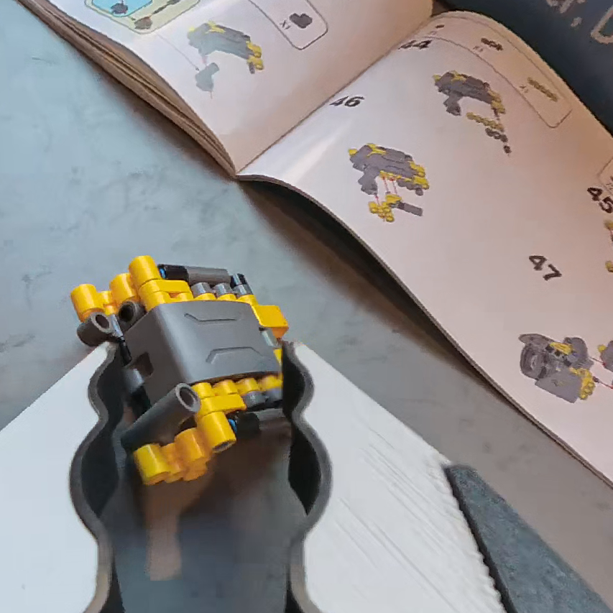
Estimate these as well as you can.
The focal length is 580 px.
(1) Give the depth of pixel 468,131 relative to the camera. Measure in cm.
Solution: 23.4 cm
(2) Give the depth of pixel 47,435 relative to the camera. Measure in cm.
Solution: 9.2 cm
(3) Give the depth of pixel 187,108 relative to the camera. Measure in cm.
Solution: 20.8 cm
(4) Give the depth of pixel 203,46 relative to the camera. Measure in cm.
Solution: 21.7 cm
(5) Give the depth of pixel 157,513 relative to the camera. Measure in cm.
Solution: 14.6 cm
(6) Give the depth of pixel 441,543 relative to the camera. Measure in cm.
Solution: 8.1 cm
